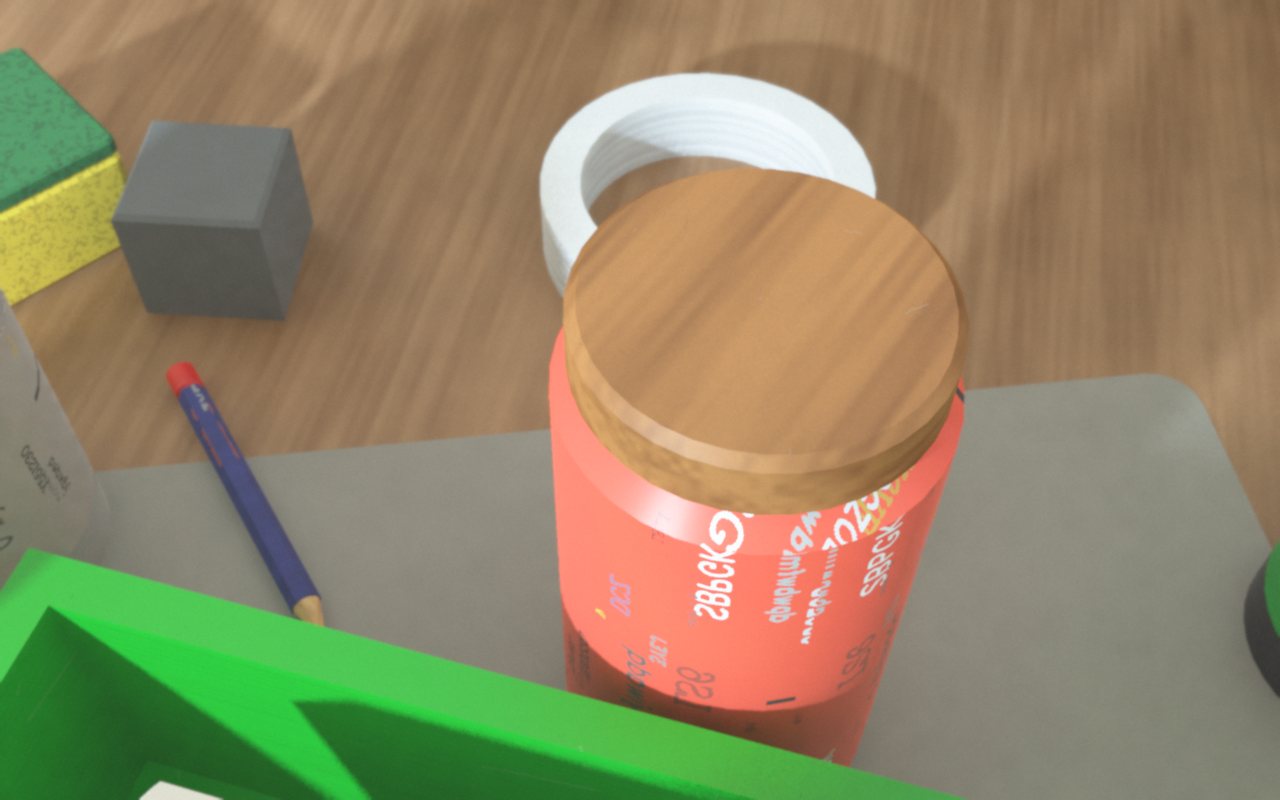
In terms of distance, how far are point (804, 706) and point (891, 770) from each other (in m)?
0.076

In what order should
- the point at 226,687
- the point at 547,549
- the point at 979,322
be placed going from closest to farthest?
the point at 226,687 → the point at 547,549 → the point at 979,322

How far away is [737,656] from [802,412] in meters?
0.055

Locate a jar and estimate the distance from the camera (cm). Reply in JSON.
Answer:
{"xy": [750, 451], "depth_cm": 20.5}

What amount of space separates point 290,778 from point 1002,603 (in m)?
0.179

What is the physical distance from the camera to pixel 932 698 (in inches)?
13.41

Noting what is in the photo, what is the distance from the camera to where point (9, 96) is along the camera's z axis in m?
0.412

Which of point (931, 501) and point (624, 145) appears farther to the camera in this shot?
point (624, 145)

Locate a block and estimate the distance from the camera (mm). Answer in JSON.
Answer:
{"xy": [215, 220], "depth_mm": 381}

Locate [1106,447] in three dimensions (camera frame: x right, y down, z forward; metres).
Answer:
(0.129, 0.013, 0.388)

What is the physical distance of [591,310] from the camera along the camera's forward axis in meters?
0.221

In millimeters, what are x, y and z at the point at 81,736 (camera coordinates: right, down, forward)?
(-116, 70, 292)

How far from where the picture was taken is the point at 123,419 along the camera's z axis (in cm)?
38.9

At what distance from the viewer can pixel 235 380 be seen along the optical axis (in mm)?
398

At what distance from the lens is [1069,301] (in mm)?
422

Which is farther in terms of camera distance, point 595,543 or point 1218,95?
point 1218,95

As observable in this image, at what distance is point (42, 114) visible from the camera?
1.338 ft

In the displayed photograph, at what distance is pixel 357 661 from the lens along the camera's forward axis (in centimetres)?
26.2

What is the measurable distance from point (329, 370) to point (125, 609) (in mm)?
142
